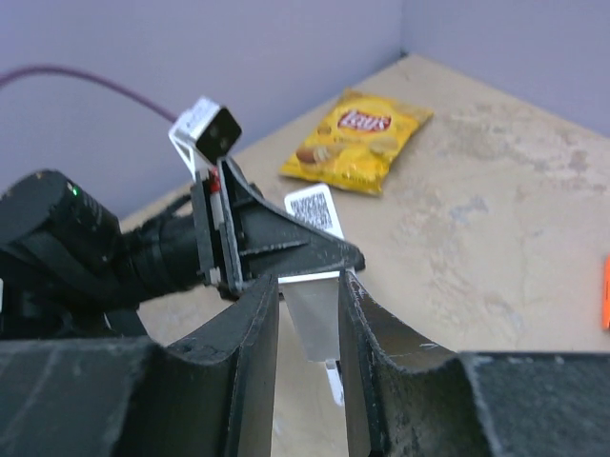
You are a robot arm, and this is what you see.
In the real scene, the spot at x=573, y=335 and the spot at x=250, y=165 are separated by 505mm, point to point.
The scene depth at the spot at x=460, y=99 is 668mm.
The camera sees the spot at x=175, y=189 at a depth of 649mm.
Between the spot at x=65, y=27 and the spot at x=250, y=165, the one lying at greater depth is the spot at x=250, y=165.
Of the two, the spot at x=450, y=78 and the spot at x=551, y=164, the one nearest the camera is the spot at x=551, y=164.
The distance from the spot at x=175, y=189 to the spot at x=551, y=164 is 600mm.
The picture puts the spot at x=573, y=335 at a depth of 402mm.
